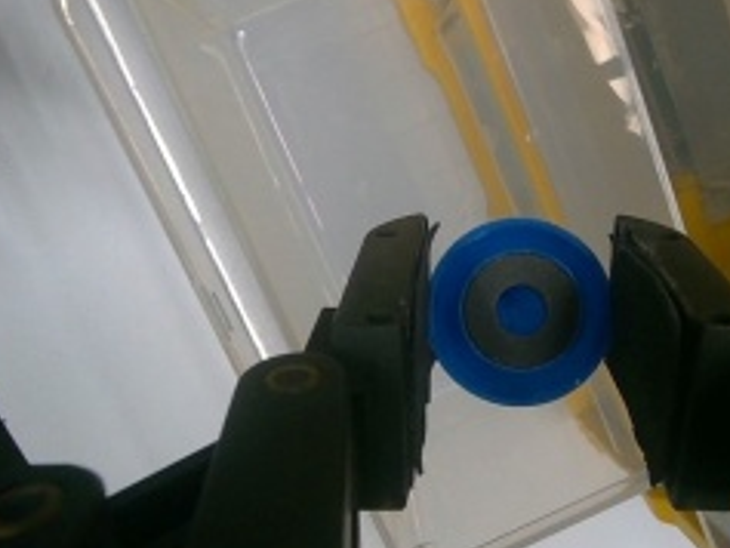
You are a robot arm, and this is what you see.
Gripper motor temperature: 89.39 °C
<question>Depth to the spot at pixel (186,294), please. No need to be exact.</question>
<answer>40 cm</answer>
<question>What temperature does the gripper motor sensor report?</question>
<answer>The gripper motor temperature is 89.39 °C.</answer>
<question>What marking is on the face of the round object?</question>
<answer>A dark ring</answer>
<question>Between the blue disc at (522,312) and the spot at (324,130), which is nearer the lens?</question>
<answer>The blue disc</answer>
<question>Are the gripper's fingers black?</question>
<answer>Yes, they are</answer>
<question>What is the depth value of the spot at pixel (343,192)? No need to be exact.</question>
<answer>40 cm</answer>
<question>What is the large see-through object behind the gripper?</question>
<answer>A clear plastic container</answer>
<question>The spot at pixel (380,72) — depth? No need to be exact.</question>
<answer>39 cm</answer>
